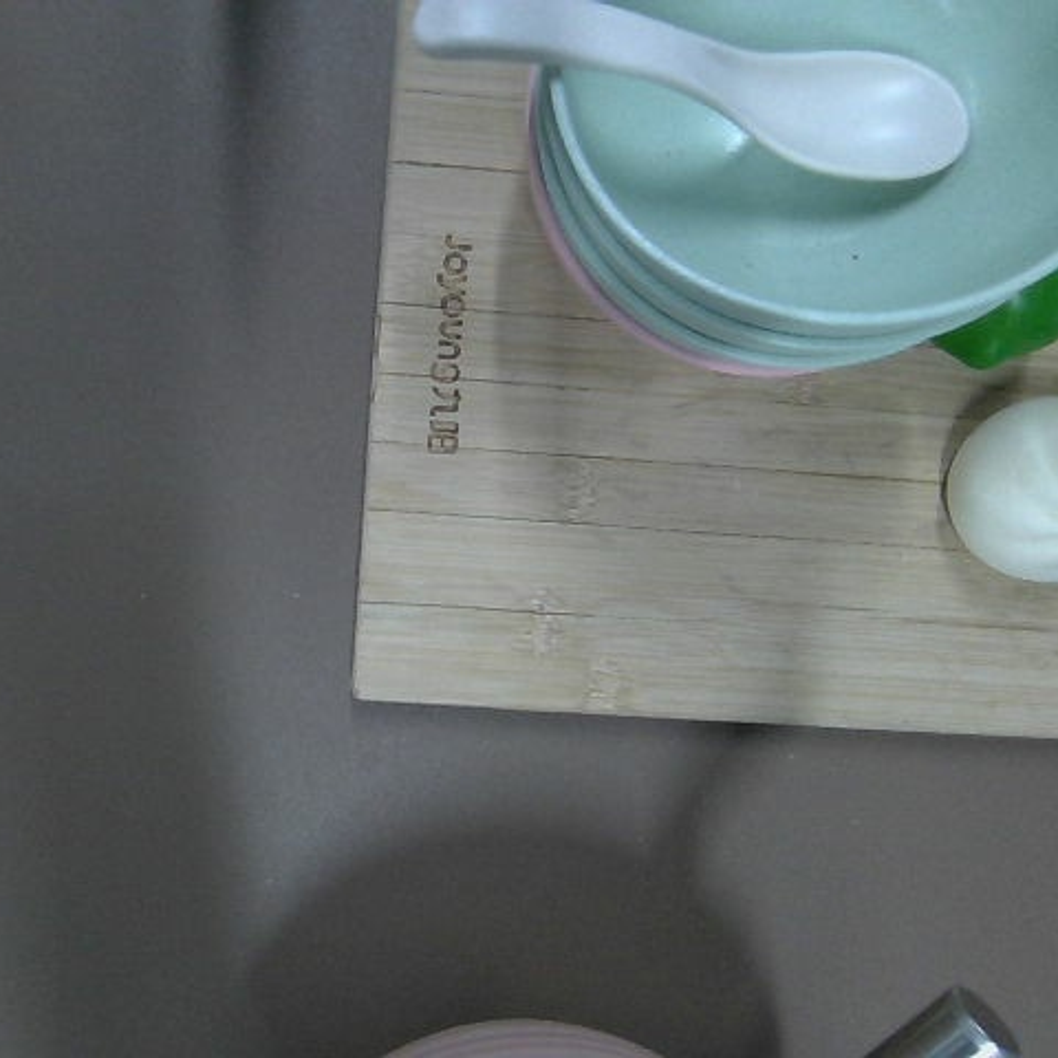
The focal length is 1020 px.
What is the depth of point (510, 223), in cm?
33.1
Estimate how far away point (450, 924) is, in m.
0.363
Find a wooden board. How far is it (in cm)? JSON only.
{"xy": [644, 534], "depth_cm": 33.9}
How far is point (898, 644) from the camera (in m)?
0.346
